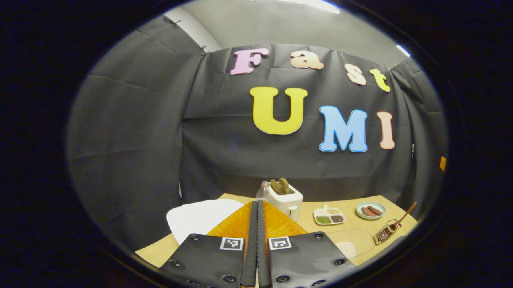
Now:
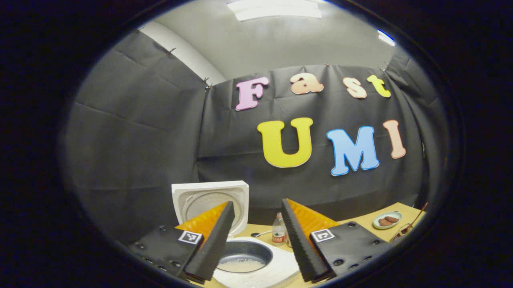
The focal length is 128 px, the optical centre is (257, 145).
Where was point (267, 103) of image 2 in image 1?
[263, 71]
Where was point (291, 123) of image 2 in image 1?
[286, 91]
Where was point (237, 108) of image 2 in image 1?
[231, 72]
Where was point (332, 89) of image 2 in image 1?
[332, 70]
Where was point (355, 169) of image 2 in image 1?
[343, 148]
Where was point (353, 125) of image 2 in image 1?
[347, 106]
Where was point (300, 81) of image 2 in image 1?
[301, 57]
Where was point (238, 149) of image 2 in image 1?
[226, 112]
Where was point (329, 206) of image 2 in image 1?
[312, 182]
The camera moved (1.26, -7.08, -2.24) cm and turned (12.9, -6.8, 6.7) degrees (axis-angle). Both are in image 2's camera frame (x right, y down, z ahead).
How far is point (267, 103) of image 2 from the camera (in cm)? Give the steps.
Same point in image 1: (263, 71)
Lens distortion: too large to triangulate
Estimated depth ≈ 92.0 cm
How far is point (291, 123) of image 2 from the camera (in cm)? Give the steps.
Same point in image 1: (286, 91)
Lens distortion: too large to triangulate
Estimated depth ≈ 80.3 cm
